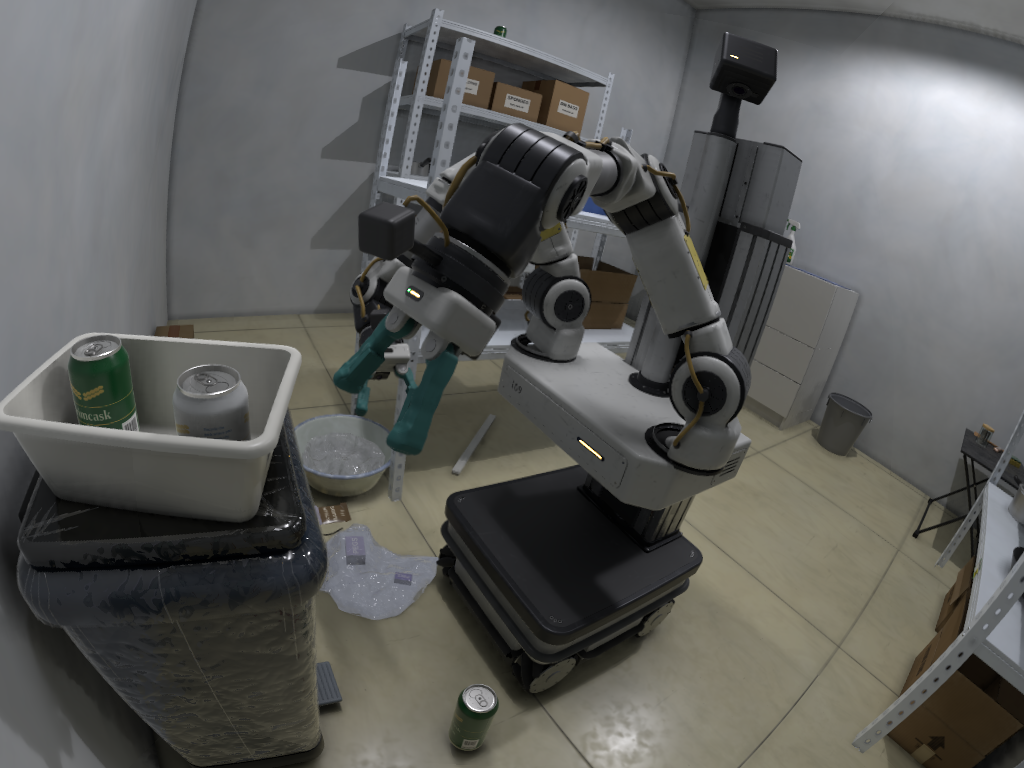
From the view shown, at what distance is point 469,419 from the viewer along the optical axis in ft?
5.897

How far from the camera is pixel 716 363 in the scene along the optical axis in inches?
22.50

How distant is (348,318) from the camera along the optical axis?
98.59 inches

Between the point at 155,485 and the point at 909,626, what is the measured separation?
189.2cm

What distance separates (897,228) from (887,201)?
0.166 metres

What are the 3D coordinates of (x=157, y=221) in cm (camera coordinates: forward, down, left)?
(150.5, -64.8, 141.3)

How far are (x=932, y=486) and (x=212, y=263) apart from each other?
3955mm

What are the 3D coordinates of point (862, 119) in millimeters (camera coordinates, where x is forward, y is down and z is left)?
(2024, -1545, -2047)

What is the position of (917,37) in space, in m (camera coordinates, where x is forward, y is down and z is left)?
(1.568, -1.985, -2.323)

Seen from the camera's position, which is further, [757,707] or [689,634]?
[689,634]

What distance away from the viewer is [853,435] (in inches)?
83.26

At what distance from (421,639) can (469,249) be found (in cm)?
88.2

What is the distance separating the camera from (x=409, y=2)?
1.905 metres

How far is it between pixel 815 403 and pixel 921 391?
26.65 inches

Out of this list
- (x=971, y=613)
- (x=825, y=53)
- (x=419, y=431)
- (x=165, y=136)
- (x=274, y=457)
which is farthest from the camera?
(x=825, y=53)

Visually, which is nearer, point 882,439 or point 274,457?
point 274,457

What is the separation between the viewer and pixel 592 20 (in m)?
2.452

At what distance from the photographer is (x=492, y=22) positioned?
85.69 inches

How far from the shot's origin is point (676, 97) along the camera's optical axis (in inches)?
121.43

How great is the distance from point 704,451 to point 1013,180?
2672mm

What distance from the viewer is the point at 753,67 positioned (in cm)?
54.3

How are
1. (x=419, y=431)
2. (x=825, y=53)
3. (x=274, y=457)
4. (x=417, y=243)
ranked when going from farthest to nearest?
(x=825, y=53) > (x=274, y=457) > (x=419, y=431) > (x=417, y=243)
